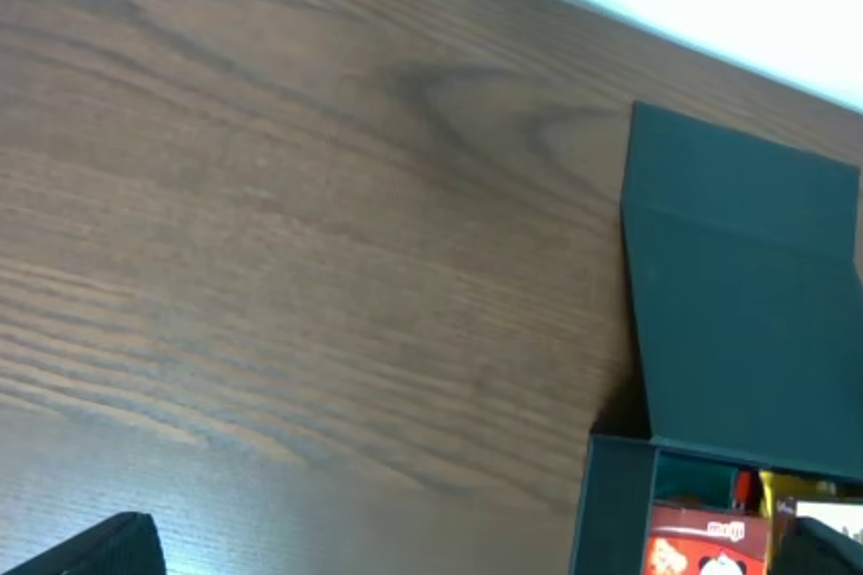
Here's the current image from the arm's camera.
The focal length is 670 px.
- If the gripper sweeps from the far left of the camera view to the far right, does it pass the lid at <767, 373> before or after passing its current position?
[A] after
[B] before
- A
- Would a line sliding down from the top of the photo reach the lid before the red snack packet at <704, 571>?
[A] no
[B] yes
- B
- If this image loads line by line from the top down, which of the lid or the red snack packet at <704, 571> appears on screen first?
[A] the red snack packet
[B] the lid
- B
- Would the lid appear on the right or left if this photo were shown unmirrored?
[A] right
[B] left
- A
